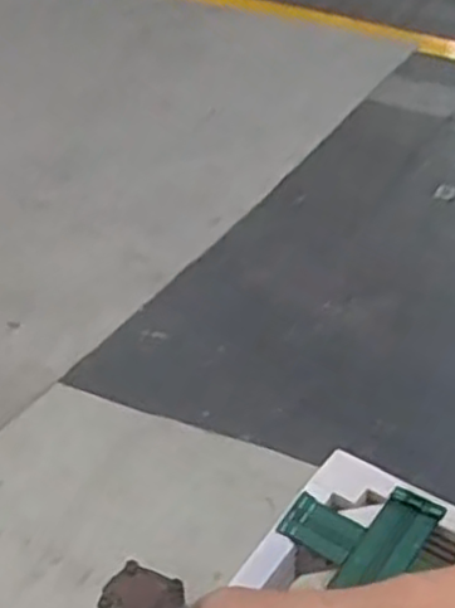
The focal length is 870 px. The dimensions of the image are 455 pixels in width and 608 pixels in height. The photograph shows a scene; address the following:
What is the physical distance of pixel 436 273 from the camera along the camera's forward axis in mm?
1679

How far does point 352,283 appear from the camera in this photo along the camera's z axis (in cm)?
162.7

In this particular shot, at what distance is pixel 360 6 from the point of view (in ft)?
9.010

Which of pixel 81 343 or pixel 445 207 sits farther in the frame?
pixel 445 207

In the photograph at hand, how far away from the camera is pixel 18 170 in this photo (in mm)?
2088

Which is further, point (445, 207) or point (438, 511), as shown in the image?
point (445, 207)

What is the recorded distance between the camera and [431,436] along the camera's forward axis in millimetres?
1341

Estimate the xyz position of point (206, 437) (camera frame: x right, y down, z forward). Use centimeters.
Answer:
(-3.3, 21.0, 136.0)

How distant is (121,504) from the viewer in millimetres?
1254

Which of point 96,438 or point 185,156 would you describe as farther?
point 185,156

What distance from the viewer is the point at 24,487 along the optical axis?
50.81 inches

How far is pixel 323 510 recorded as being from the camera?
70.5 centimetres

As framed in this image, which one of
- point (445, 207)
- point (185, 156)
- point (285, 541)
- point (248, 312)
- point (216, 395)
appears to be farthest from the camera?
point (185, 156)

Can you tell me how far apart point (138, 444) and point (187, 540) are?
0.630 feet

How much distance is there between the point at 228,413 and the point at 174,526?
22.7cm

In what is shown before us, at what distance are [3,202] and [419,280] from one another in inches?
39.09

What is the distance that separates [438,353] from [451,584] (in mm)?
1116

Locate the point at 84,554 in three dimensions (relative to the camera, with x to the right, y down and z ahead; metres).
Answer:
(-0.200, 0.349, 1.179)

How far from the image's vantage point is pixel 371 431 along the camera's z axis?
4.387 ft

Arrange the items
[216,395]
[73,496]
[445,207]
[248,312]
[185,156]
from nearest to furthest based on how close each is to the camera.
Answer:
[73,496] < [216,395] < [248,312] < [445,207] < [185,156]

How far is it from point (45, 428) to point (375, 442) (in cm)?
51.3

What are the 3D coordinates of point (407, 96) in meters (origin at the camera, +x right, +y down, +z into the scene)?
(0.446, -0.502, 2.284)

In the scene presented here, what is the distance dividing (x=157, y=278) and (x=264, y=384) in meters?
0.449
